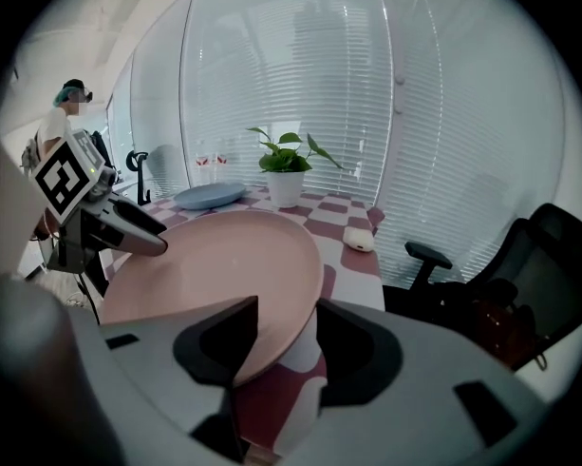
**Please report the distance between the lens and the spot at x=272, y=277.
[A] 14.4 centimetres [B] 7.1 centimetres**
A

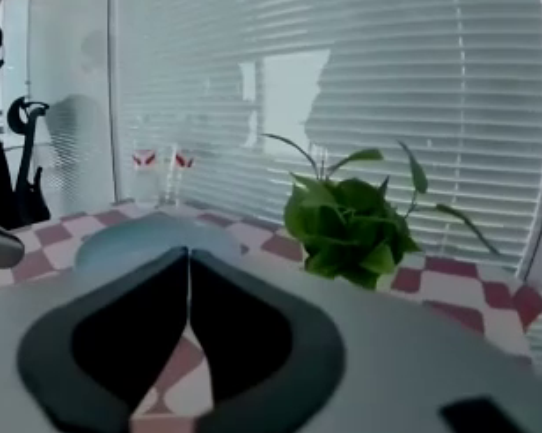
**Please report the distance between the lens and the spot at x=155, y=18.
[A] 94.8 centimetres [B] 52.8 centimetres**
B

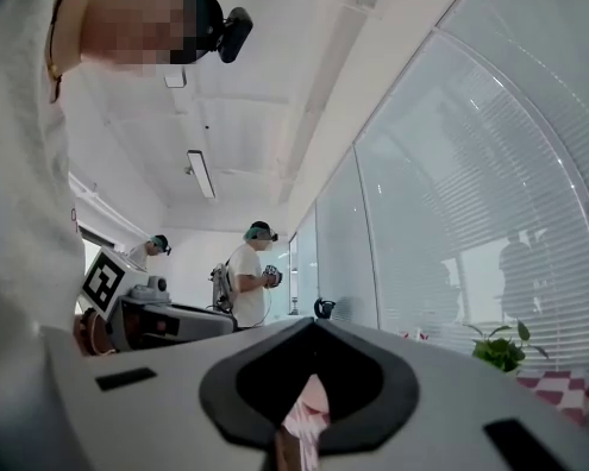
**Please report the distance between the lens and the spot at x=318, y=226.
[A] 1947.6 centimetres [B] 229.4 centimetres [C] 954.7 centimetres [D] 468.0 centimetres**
B

